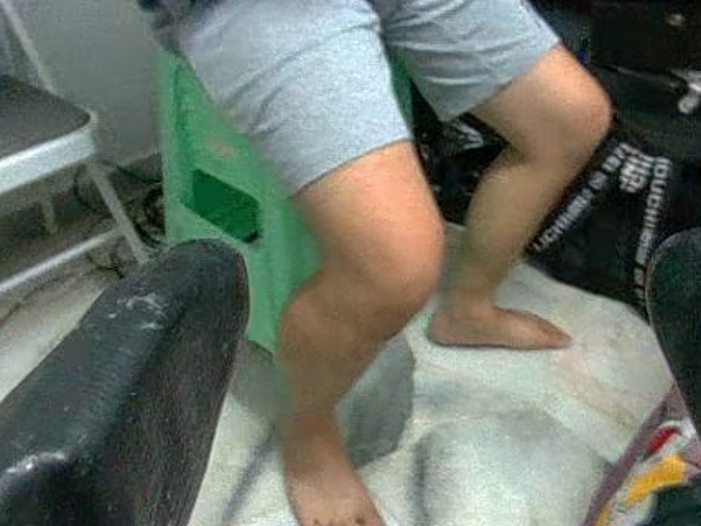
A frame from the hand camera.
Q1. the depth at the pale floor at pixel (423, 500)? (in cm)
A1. around 91.2 centimetres

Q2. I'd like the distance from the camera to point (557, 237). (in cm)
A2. around 115.0 centimetres

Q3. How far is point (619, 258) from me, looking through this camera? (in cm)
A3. around 111.5 centimetres

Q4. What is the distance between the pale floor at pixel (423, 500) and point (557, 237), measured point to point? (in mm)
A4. around 512 millimetres

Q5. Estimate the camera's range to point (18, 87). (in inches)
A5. around 42.3 inches

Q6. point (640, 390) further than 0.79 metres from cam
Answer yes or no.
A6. yes

